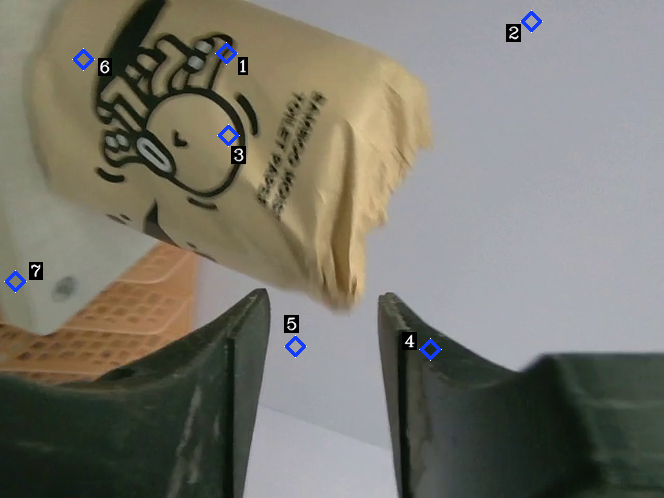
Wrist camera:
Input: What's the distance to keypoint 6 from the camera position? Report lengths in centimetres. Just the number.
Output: 13.5
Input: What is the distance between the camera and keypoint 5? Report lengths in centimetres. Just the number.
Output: 57.1
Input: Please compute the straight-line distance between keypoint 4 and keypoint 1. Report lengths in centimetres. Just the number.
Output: 10.5
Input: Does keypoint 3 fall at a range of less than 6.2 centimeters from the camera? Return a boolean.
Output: false
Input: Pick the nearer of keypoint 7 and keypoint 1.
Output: keypoint 1
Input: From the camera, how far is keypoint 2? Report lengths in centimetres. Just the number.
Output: 32.7
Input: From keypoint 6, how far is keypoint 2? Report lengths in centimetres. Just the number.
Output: 33.1
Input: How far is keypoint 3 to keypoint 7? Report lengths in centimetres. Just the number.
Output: 12.0
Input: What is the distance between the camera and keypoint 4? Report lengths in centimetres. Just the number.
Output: 8.8
